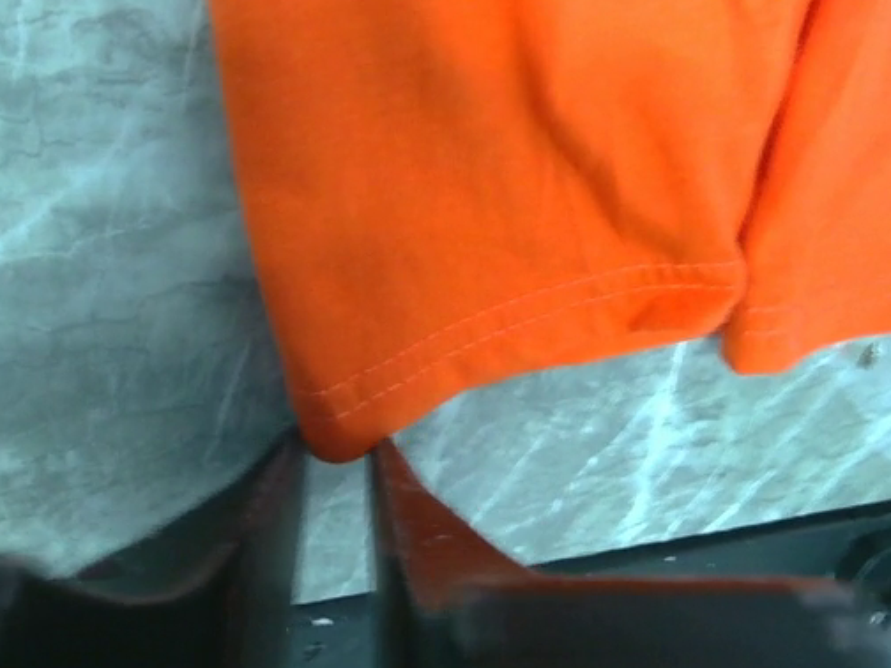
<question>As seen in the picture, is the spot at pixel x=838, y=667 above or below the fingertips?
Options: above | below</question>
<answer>below</answer>
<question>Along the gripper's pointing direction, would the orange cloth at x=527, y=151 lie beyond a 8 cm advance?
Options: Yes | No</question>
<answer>No</answer>
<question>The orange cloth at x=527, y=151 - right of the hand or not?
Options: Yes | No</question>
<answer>Yes</answer>
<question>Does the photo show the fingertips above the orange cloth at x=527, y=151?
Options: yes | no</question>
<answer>no</answer>
